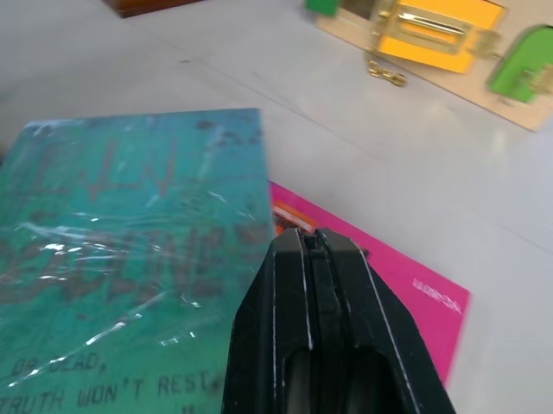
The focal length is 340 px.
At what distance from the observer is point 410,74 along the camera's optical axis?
0.404 m

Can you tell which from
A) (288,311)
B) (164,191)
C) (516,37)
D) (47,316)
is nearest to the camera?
(288,311)

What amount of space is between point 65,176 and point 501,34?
1.286 ft

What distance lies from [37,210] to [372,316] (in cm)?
16.1

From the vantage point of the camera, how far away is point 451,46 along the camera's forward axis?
0.350 m

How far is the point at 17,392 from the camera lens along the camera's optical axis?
105 mm

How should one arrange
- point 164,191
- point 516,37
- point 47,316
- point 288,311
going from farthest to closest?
1. point 516,37
2. point 164,191
3. point 47,316
4. point 288,311

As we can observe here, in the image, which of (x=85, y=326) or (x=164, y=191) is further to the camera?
(x=164, y=191)

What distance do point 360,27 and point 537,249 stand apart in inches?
11.76

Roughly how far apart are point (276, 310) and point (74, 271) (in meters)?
0.107

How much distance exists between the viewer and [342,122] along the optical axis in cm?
33.4

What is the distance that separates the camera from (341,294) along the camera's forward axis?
0.212 feet

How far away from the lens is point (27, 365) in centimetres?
10.9

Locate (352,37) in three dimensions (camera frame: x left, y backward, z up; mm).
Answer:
(-98, -413, 207)

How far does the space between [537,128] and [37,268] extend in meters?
0.470

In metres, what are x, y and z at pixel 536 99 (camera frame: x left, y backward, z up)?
(-0.271, -0.347, 0.111)

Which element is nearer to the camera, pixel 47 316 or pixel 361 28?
pixel 47 316

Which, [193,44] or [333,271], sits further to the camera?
[193,44]

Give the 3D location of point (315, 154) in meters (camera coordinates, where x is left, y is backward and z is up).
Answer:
(-0.038, -0.302, 0.046)

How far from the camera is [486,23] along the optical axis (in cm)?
32.6

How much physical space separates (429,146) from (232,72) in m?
0.213

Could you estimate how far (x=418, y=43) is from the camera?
1.171ft

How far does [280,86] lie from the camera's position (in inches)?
13.94
